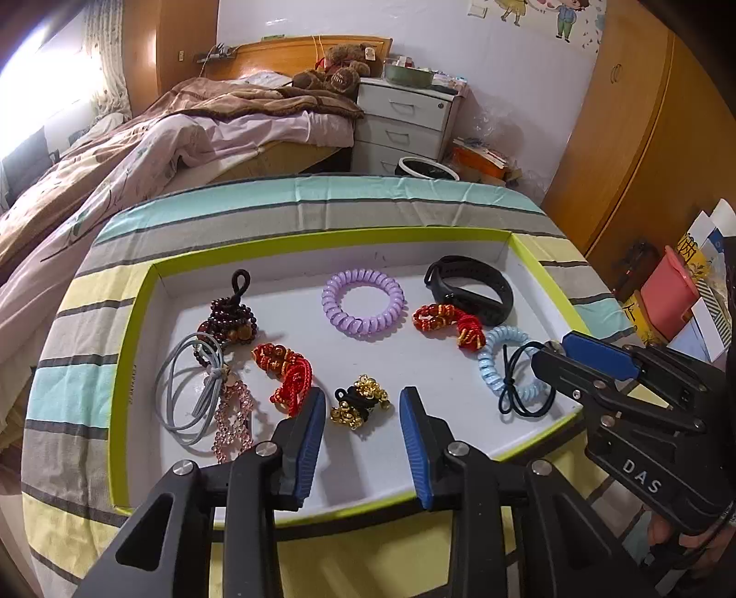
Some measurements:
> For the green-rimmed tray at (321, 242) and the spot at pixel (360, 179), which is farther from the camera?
spot at pixel (360, 179)
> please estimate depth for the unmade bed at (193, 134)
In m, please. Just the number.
0.468
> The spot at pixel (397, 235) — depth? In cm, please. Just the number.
18.9
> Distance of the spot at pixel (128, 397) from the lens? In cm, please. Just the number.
10.0
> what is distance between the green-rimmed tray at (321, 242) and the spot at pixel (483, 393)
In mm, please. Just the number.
137
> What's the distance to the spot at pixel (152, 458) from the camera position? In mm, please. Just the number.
100
